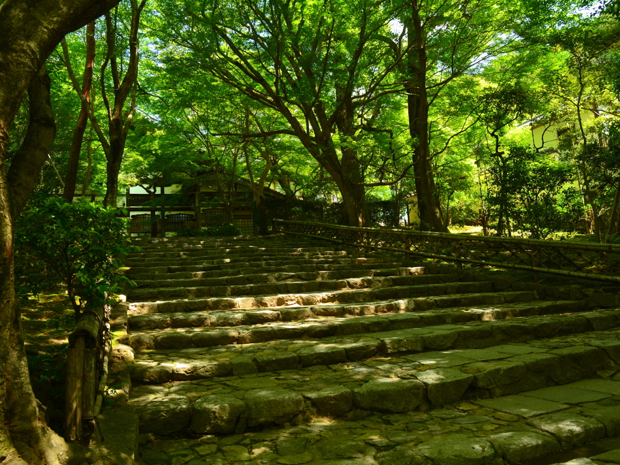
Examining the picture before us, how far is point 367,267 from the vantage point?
33.0ft

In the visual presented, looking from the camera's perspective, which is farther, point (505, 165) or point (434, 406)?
point (505, 165)

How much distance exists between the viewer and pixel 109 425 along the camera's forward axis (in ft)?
9.85

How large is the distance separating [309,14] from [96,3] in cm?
959

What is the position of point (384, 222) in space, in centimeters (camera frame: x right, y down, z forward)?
(349, -44, 2093)

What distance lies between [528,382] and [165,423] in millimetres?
3339

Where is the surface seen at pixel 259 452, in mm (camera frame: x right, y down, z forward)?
(-355, 1551, 3165)

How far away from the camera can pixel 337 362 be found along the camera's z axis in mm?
4837

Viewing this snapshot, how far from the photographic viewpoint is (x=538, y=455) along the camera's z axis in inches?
120

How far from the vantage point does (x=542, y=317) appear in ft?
20.6

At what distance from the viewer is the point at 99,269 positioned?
4339 millimetres

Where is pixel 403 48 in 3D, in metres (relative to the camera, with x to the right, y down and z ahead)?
(3.03, -5.96, 14.57)

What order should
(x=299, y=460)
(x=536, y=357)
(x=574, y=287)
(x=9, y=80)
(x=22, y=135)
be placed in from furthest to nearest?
(x=22, y=135) > (x=574, y=287) > (x=536, y=357) > (x=299, y=460) > (x=9, y=80)

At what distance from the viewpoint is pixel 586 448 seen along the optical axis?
10.4 ft

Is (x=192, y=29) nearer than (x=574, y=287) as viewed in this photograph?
No

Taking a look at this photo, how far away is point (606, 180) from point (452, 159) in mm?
5774

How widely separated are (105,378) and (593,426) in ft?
12.0

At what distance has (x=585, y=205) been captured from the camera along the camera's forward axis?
15.3 meters

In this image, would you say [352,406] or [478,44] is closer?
[352,406]

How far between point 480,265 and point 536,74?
336 inches

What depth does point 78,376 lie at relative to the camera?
8.72 ft

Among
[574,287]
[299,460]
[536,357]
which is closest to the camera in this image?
[299,460]

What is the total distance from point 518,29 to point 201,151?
13.4m
